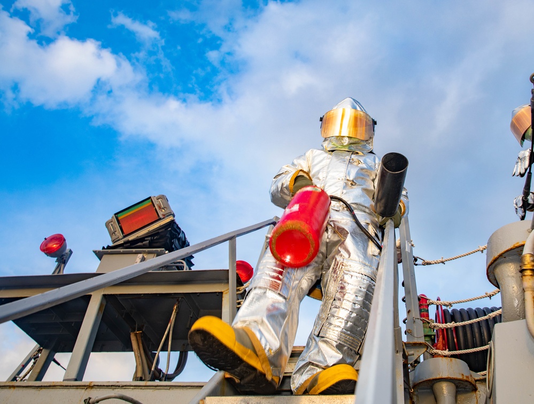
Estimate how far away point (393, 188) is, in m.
2.645
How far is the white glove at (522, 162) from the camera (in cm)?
380.7
